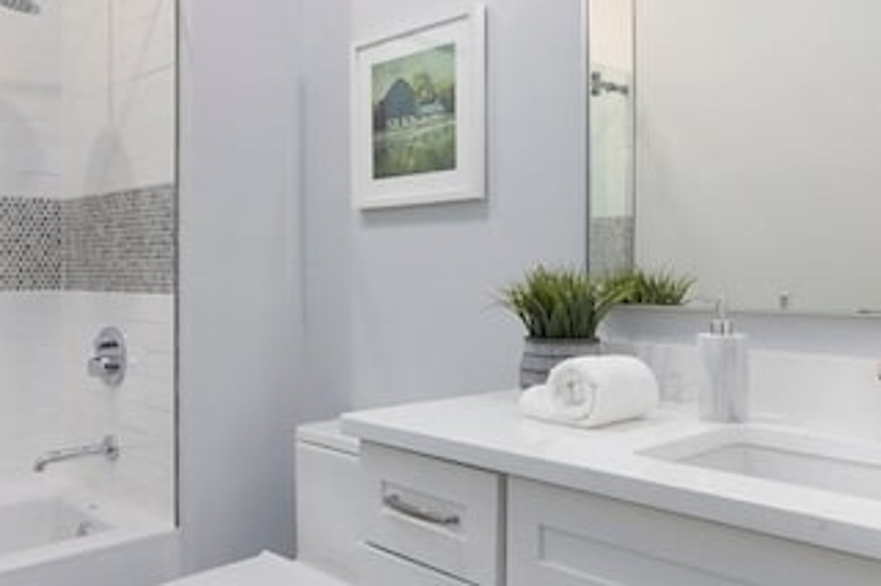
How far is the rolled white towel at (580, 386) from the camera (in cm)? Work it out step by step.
Opposite edges: (519, 397), (658, 386)
Real span ≈ 21.3 cm
Span in pixels = √((658 - 519)² + (397 - 386)²) = 139 px
Focal length ≈ 830 px
Depth = focal length × real span / span in pixels = 830 × 21.3 / 139 = 127.2 cm
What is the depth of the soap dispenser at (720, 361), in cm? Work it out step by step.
Opposite edges: (723, 301), (722, 423)
Real span ≈ 19.2 cm
Span in pixels = √((723 - 722)² + (423 - 301)²) = 122 px
Depth = focal length × real span / span in pixels = 830 × 19.2 / 122 = 130.6 cm
